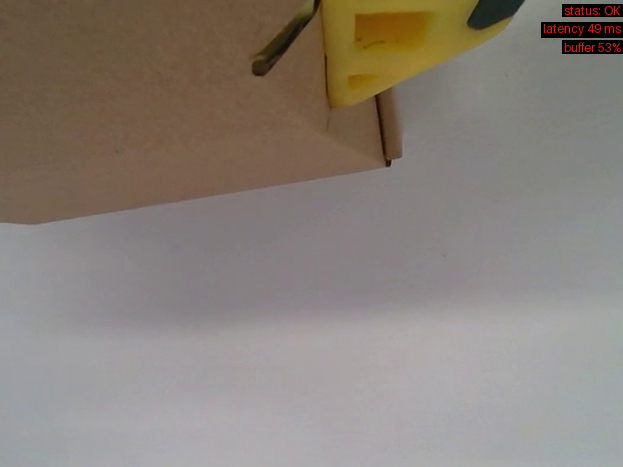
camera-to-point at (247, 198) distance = 8.7in.
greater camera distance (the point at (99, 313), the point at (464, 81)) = The point at (99, 313).
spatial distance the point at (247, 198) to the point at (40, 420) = 10.2in.
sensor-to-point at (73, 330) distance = 11.6in.
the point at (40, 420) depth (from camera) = 13.5in.
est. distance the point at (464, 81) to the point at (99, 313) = 9.3in.
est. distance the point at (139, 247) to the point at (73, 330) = 3.5in.
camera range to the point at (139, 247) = 9.9in.
